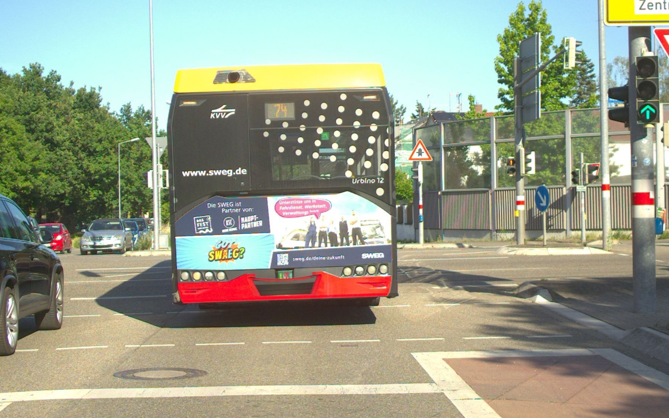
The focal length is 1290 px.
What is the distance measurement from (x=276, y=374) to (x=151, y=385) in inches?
45.7

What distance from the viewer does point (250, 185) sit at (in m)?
14.1

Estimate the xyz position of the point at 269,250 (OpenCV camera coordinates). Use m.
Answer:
(-0.71, 0.45, 14.03)

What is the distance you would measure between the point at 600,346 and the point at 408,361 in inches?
91.9

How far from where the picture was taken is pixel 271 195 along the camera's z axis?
14119mm

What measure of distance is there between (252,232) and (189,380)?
3468 millimetres

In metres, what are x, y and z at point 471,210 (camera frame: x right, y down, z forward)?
(6.15, 0.06, 57.98)

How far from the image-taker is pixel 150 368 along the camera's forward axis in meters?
11.6

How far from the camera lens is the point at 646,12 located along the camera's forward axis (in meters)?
15.5

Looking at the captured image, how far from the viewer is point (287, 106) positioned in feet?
46.0

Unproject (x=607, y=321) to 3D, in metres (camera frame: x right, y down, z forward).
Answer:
(3.24, 1.33, 15.42)

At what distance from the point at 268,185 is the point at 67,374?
12.1 ft

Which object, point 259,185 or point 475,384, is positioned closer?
point 475,384

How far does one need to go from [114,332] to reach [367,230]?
324 centimetres

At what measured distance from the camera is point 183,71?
14125mm

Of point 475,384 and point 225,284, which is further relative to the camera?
point 225,284

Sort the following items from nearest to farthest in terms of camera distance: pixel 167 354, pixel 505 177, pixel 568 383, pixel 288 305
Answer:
pixel 568 383, pixel 167 354, pixel 288 305, pixel 505 177

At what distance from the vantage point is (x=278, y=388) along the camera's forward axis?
33.6ft

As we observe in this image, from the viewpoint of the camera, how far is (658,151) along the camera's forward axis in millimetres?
50958

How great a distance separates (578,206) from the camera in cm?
5296

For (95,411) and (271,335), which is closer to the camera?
(95,411)

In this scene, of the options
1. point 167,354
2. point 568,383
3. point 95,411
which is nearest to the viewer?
point 95,411

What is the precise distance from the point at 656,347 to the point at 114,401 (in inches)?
220
